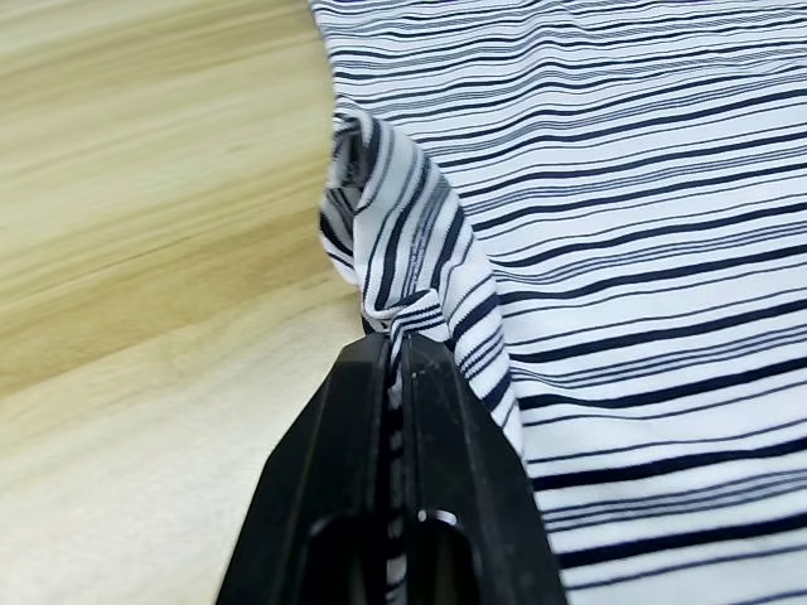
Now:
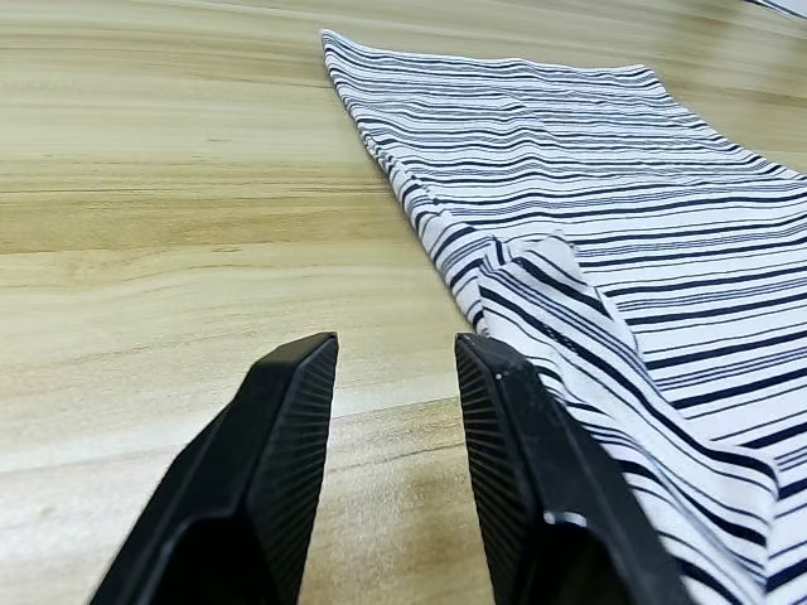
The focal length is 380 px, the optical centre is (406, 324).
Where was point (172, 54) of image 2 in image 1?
[137, 55]
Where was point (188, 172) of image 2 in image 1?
[228, 198]
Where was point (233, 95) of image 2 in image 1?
[228, 83]
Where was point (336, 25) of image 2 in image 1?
out of view
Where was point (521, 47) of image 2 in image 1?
out of view
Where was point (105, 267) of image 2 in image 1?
[201, 346]
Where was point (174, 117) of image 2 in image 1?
[179, 134]
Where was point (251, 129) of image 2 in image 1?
[268, 120]
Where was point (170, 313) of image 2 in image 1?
[295, 377]
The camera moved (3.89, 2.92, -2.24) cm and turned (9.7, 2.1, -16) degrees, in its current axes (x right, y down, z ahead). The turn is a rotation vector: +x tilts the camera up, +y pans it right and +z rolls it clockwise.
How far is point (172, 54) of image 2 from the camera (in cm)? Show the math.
Same point in image 1: (137, 55)
Lens distortion: small
Corrected for the turn = (137, 55) rotated by (-9.7, -2.1, 16) degrees = (216, 80)
Shift in x = 216 - 172 = 44 px
Pixels from centre = 216 - 406 = -190 px
Depth = (focal length × move right - pixels from centre × move ahead) / shift = (380 × 3.89 - (-190) × (-2.24)) / 44 = (1478.2 - 425.6) / 44 = 1052.6 / 44 = 23.9 cm
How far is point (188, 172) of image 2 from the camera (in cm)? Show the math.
Same point in image 1: (228, 198)
Lens distortion: small
Corrected for the turn = (228, 198) rotated by (-9.7, -2.1, 16) degrees = (252, 220)
Shift in x = 252 - 188 = 64 px
Pixels from centre = 252 - 406 = -154 px
Depth = (focal length × move right - pixels from centre × move ahead) / shift = (380 × 3.89 - (-154) × (-2.24)) / 64 = (1478.2 - 344.96) / 64 = 1133.24 / 64 = 17.7 cm
